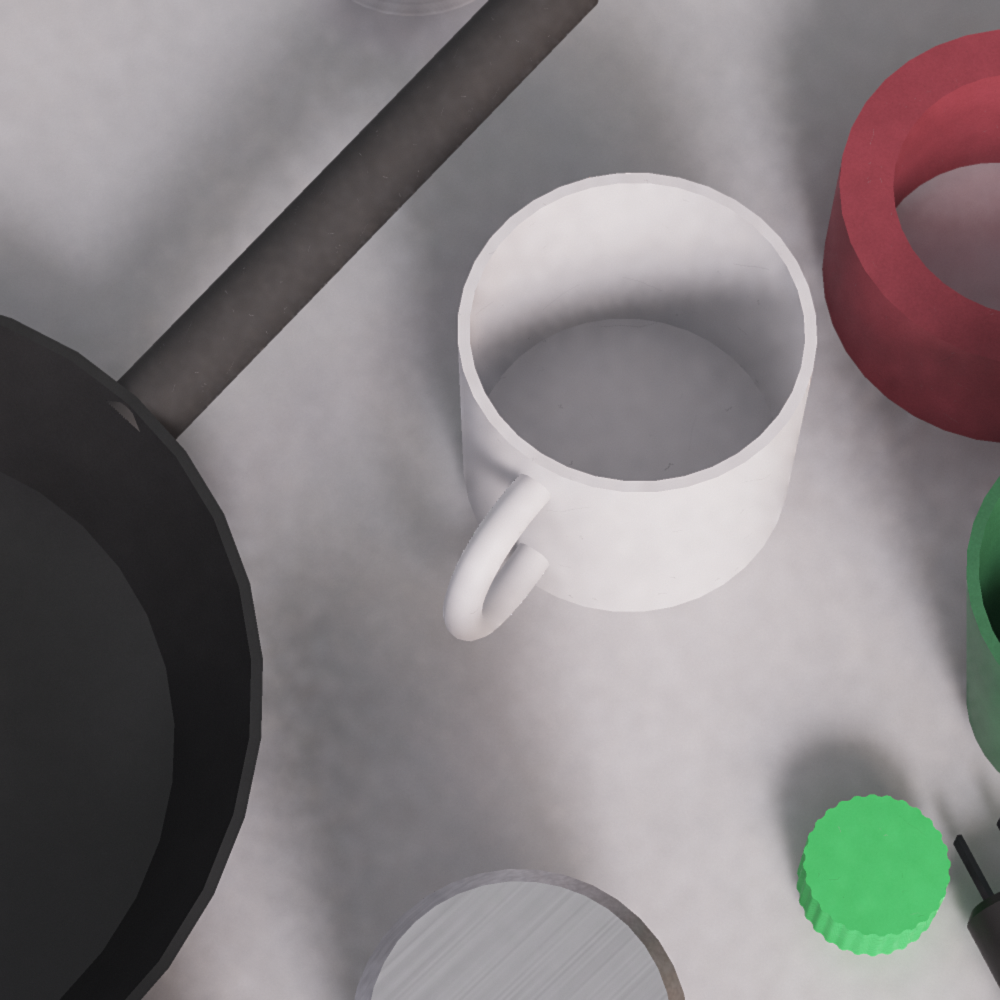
which is deeper pixel <19, 961> or pixel <747, 49>
Reply in plain English. -> Pixel <747, 49>.
How far does the mug @ <626, 388> lie from the point of view of this shot? Reply in plain English. -> Maybe 79.2 cm.
From the viewpoint of this shot, is pixel <625, 386> under 200 cm away? -> Yes.
